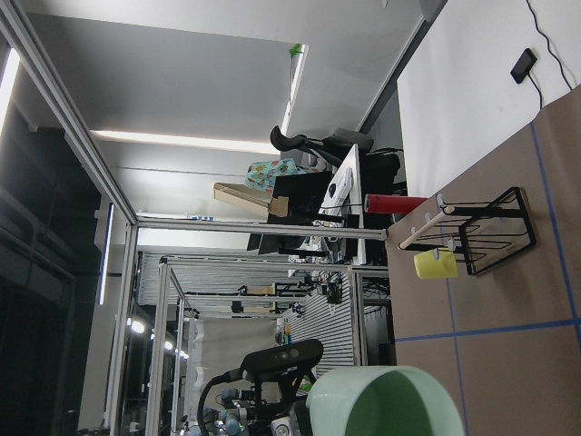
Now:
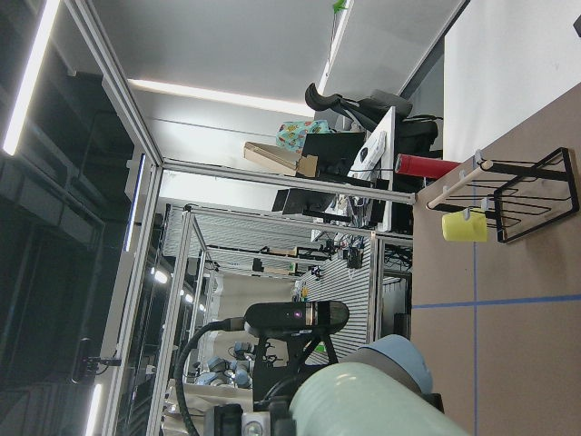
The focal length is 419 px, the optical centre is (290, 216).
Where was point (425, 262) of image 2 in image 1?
[403, 298]
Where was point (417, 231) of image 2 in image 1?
[391, 267]
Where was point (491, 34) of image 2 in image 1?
[439, 79]
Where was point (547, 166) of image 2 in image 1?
[502, 204]
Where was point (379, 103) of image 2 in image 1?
[342, 140]
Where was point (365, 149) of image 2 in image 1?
[333, 185]
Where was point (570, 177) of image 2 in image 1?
[524, 214]
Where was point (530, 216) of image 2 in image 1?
[494, 250]
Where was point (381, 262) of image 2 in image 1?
[360, 295]
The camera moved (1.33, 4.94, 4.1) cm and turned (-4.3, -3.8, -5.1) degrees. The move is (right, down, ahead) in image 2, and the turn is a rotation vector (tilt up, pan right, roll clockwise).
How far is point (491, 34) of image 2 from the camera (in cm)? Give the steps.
In image 1: (439, 79)
Lens distortion: small
Without the rotation = (439, 79) rotated by (4.3, 3.8, 5.1) degrees = (490, 55)
Shift in y = 55 − 34 = 21 px
Pixels from centre = 55 − 216 = -161 px
Depth = (focal length × move down − pixels from centre × move ahead) ÷ shift = (419 × 4.94 − (-161) × 4.1) ÷ 21 = (2069.86 − (-660.1)) ÷ 21 = 2729.96 ÷ 21 = 130.0 cm
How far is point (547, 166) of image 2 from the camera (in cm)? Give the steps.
In image 1: (502, 204)
Lens distortion: small
Without the rotation = (502, 204) rotated by (4.3, 3.8, 5.1) degrees = (541, 192)
Shift in y = 192 − 166 = 26 px
Pixels from centre = 192 − 216 = -24 px
Depth = (focal length × move down − pixels from centre × move ahead) ÷ shift = (419 × 4.94 − (-24) × 4.1) ÷ 26 = (2069.86 − (-98.4)) ÷ 26 = 2168.26 ÷ 26 = 83.4 cm
